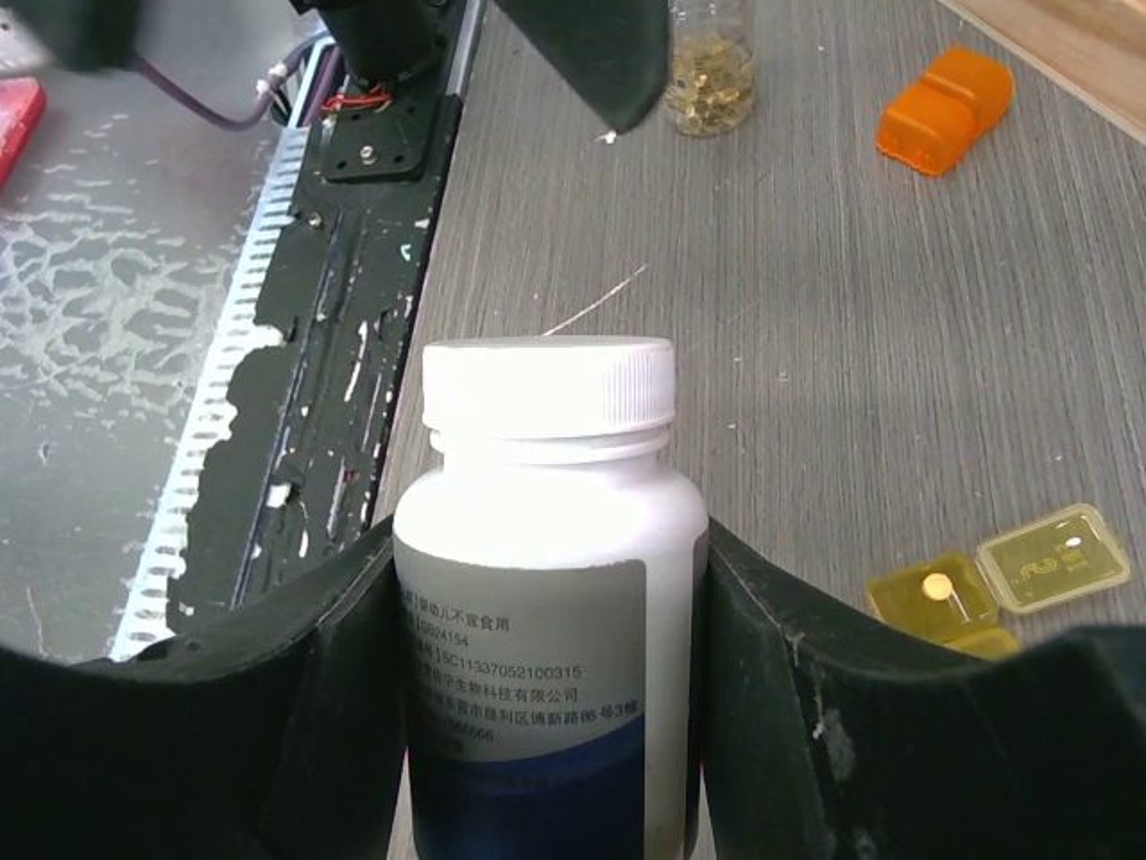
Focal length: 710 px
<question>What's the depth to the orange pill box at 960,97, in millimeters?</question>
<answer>336 mm.</answer>
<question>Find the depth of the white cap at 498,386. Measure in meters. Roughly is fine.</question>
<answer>0.10 m.</answer>
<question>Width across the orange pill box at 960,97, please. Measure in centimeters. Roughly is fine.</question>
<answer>4 cm.</answer>
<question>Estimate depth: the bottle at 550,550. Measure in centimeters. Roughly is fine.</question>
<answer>9 cm.</answer>
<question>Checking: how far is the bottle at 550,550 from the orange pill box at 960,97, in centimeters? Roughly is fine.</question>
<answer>36 cm.</answer>
